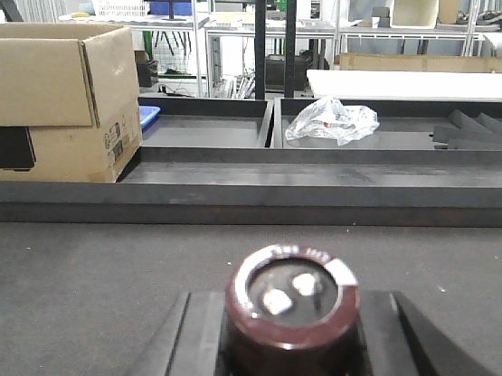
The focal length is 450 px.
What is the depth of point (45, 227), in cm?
74.9
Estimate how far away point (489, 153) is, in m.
0.994
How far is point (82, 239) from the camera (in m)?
0.716
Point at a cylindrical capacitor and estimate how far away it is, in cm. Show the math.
Position in the image: (292, 302)
Opposite edges: (229, 339), (353, 339)
Apparent span = 353 − 229 = 124 px
Actual span ≈ 2.6 cm
Depth = focal length × actual span ÷ apparent span = 450 × 2.6 ÷ 124 = 9.4 cm
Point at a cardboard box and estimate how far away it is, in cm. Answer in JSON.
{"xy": [69, 85], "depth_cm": 68.9}
